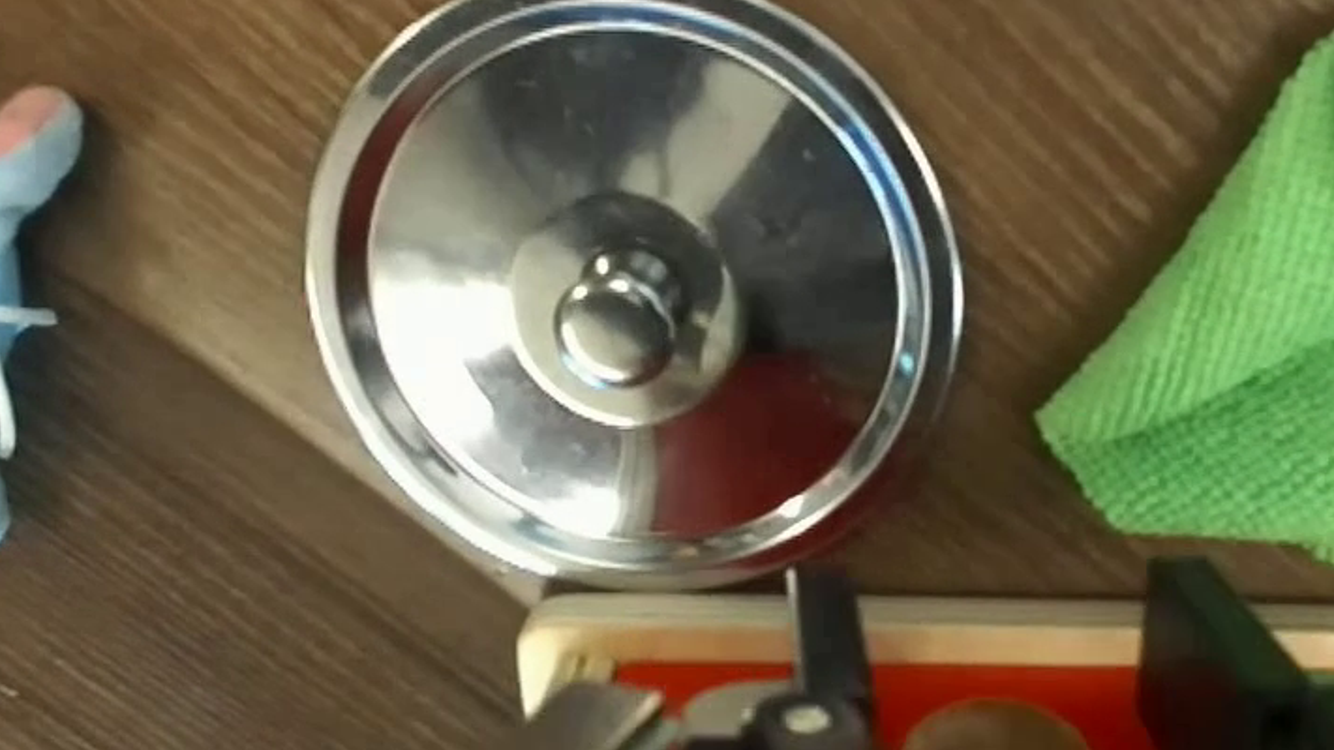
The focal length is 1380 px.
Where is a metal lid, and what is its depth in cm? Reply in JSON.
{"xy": [468, 233], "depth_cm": 20.7}
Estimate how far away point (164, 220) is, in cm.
21.3
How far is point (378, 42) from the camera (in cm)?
19.7
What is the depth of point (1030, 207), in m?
0.20
